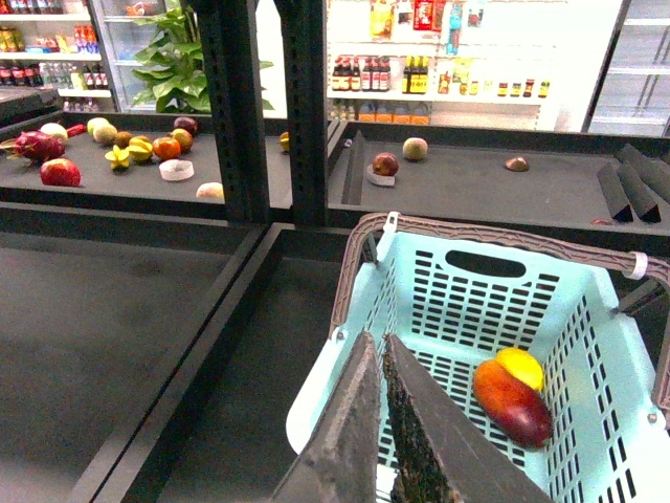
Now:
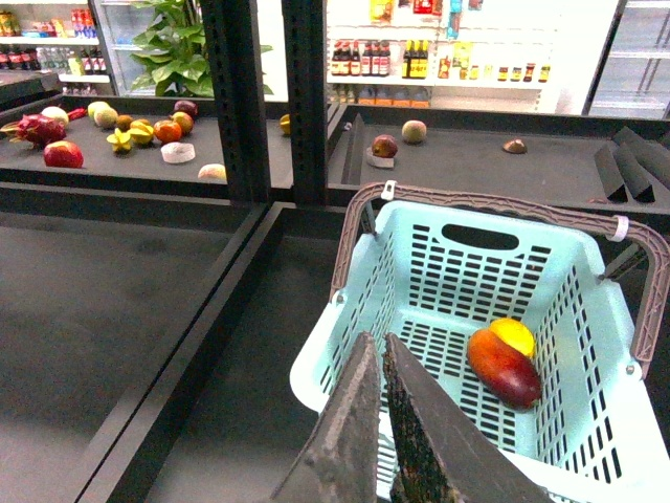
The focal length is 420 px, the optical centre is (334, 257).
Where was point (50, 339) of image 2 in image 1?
[39, 367]
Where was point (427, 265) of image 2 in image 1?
[430, 292]
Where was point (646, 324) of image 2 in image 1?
[668, 369]
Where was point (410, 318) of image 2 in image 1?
[413, 346]
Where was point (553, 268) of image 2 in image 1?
[561, 297]
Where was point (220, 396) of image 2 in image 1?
[214, 432]
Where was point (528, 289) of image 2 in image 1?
[535, 318]
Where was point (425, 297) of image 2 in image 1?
[428, 324]
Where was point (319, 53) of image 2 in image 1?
[319, 73]
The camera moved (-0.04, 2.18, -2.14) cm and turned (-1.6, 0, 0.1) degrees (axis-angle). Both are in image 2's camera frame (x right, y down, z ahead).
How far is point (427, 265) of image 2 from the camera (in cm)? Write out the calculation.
Same point in image 1: (430, 292)
Lens distortion: small
Corrected for the turn = (430, 292) rotated by (1.6, 0, -0.1) degrees = (430, 280)
Shift in y = 280 - 265 = 15 px
Pixels from centre = 280 - 257 = 23 px
Depth = (focal length × move down - pixels from centre × move ahead) / shift = (420 × 2.18 - 23 × (-2.14)) / 15 = (915.6 - (-49.22)) / 15 = 964.82 / 15 = 64.3 cm
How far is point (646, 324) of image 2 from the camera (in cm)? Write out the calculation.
Same point in image 1: (668, 369)
Lens distortion: small
Corrected for the turn = (668, 369) rotated by (1.6, 0, -0.1) degrees = (666, 356)
Shift in y = 356 - 324 = 32 px
Pixels from centre = 356 - 257 = 99 px
Depth = (focal length × move down - pixels from centre × move ahead) / shift = (420 × 2.18 - 99 × (-2.14)) / 32 = (915.6 - (-211.86)) / 32 = 1127.46 / 32 = 35.2 cm
